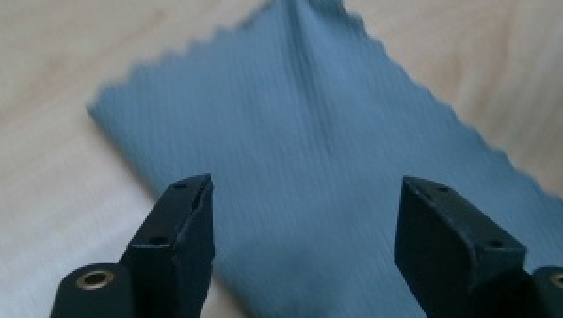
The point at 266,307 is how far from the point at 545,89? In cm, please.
About 16.7 centimeters.
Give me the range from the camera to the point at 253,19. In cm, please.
About 19.4 centimeters.
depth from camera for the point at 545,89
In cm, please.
About 19.8 centimeters.
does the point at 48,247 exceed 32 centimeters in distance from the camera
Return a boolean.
False
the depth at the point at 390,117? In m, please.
About 0.175 meters.
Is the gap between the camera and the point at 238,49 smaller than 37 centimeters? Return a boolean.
True
